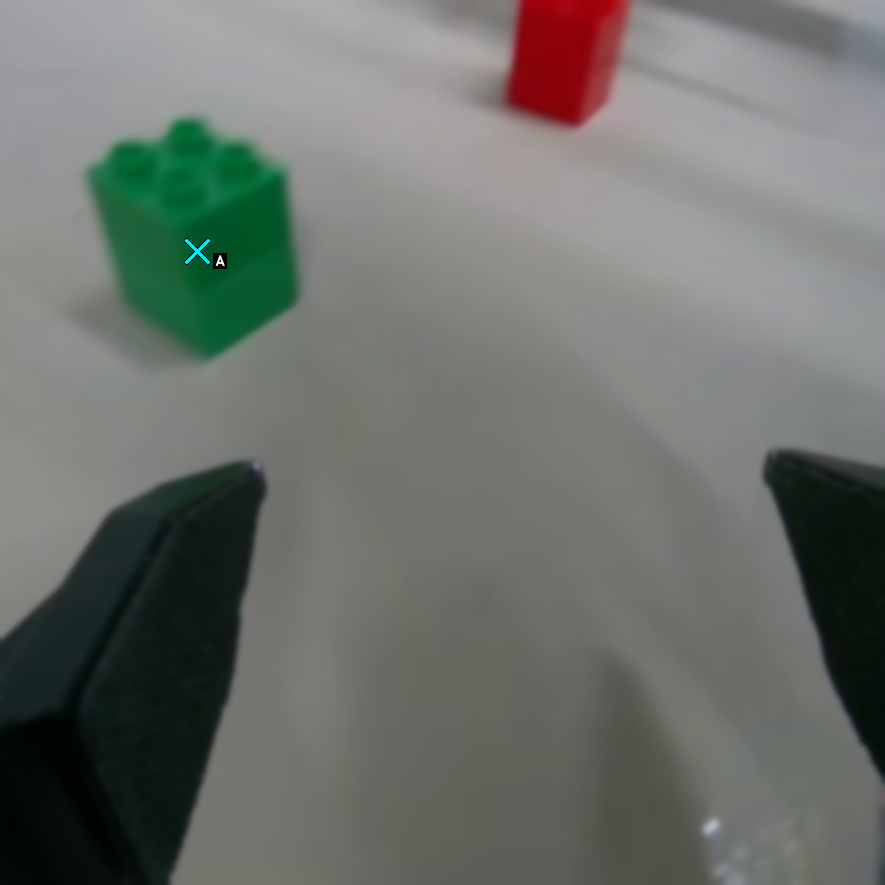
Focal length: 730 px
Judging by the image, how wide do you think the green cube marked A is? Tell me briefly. I'd estimate 1.8 in.
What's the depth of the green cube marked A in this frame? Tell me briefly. It's about 6.4 in away.
